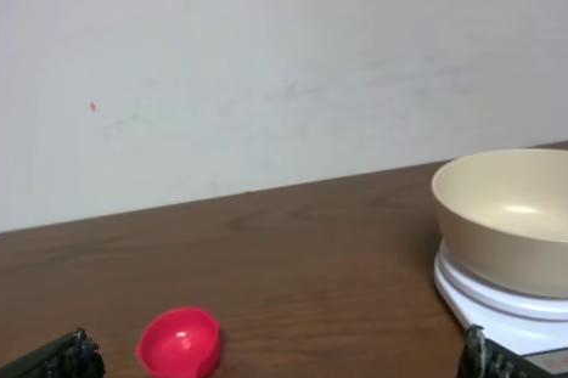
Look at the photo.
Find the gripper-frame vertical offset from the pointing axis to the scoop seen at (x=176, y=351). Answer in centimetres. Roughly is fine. Down by 18 centimetres.
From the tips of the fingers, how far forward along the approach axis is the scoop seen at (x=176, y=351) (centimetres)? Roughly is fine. 18 centimetres.
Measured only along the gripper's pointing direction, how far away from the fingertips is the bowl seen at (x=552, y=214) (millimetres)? 265 millimetres.
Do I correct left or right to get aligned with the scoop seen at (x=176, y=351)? Left.
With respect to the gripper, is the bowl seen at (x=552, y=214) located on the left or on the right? Right.
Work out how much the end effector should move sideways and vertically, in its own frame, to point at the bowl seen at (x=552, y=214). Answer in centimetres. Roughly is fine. Right by 26 centimetres, then down by 9 centimetres.
